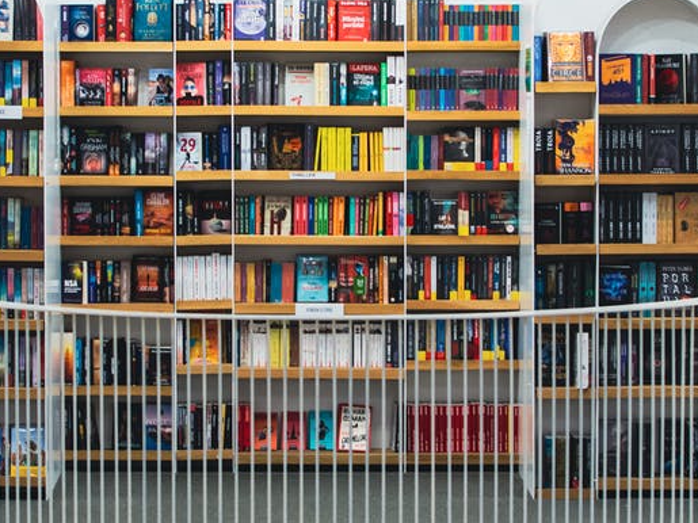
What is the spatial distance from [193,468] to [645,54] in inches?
122

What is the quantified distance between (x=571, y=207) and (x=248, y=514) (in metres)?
2.16

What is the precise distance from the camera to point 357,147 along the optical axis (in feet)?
22.8

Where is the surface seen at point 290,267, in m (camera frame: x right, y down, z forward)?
(-0.30, 0.03, 7.13)

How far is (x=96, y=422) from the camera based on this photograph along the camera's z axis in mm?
7238

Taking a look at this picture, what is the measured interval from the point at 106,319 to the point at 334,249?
1.25m

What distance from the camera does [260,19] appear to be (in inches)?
270

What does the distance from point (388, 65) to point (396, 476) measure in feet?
7.15

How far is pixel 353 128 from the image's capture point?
7014mm

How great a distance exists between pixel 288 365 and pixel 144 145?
134cm

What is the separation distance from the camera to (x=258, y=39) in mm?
6831

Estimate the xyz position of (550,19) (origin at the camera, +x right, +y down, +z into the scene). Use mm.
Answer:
(1013, -1216, 6885)

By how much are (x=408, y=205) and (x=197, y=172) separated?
3.62ft

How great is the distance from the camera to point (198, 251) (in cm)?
709

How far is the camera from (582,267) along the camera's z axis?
683cm

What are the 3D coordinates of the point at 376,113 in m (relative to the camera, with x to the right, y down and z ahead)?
(0.14, -0.74, 6.86)

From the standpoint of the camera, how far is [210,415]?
7103 millimetres

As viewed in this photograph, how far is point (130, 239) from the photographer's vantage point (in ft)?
22.8
